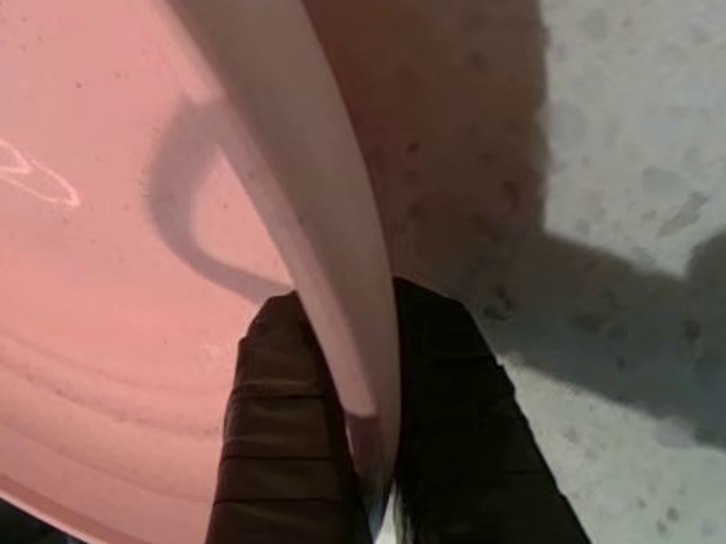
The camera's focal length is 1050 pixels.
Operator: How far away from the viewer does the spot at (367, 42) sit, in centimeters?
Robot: 11.7 centimeters.
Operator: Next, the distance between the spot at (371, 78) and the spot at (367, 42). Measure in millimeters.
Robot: 4 millimeters.
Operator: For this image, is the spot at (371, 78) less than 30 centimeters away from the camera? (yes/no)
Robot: Yes.
